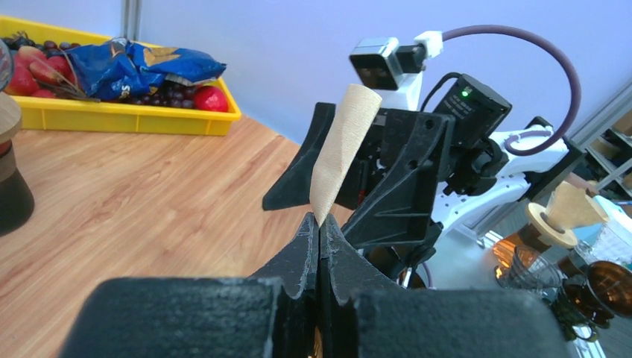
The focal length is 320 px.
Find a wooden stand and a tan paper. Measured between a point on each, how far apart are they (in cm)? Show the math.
Wooden stand: at (16, 197), depth: about 36.6 cm
Tan paper: at (361, 104), depth: about 13.4 cm
Offset in the image plane: about 37.0 cm
Depth offset = 36.6 - 13.4 = 23.2 cm
Total distance = sqrt(offset in the image plane^2 + depth offset^2) = sqrt(37.0^2 + 23.2^2) = 43.7 cm
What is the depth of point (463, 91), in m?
0.304
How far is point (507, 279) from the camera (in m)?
0.692
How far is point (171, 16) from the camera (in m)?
0.767
